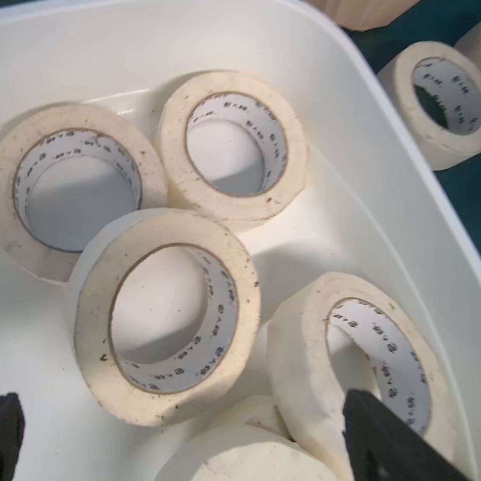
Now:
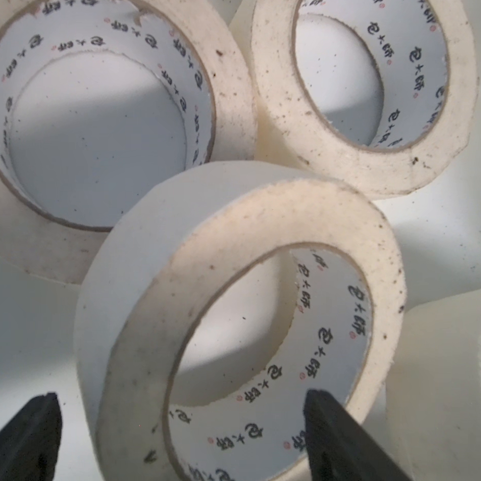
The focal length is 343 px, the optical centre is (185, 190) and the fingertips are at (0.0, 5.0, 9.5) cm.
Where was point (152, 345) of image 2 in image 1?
[99, 293]
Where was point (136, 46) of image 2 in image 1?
[100, 151]
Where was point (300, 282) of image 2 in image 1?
[207, 280]
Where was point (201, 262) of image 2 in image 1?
[120, 252]
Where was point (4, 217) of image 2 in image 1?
[27, 248]
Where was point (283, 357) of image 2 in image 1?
[202, 330]
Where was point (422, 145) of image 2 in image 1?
[273, 190]
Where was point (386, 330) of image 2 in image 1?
[248, 297]
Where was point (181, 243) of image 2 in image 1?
[108, 243]
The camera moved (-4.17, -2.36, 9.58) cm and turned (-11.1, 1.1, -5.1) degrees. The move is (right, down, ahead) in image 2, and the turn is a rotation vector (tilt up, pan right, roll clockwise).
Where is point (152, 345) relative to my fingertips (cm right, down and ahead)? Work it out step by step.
Match in image 1: (99, 293)
Lens distortion: small
With the camera's turn undone = (99, 293) rotated by (11.1, -1.1, 5.1) degrees = (90, 216)
Disparity in y = 216 - 345 = -129 px
Pixels from centre = 216 - 190 = 26 px
Depth = (focal length * move down - pixels from centre * move ahead) / disparity = (343 * (-2.36) - 26 * 9.58) / (-129) = (-809.48 - 249.08) / (-129) = -1058.56 / (-129) = 8.2 cm
Right of the camera ≈ -0.8 cm
Down from the camera ≈ 3.5 cm
Offset = (right, down, depth) - fingertips = (-0.8, 3.5, 8.2) - (0.0, 5.0, 9.5) = (-0.8, -1.5, -1.3) cm
Would the fingertips close on that exact spot? no
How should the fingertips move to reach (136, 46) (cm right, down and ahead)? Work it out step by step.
Match in image 1: (100, 151)
Lens distortion: small
With the camera's turn undone = (100, 151) rotated by (11.1, -1.1, 5.1) degrees = (96, 73)
Disparity in x = 96 - 136 = -40 px
Pixels from centre = 96 - 185 = -89 px
Depth = (focal length * move right - pixels from centre * move ahead) / disparity = (343 * (-4.17) - (-89) * 9.58) / (-40) = (-1430.31 - (-852.62)) / (-40) = -577.69 / (-40) = 14.4 cm
Right of the camera ≈ -2.1 cm
Down from the camera ≈ -5.7 cm
Offset = (right, down, depth) - fingertips = (-2.1, -5.7, 14.4) - (0.0, 5.0, 9.5) = (-2.1, -10.7, 4.9) cm
Would the fingertips close on that exact spot? no
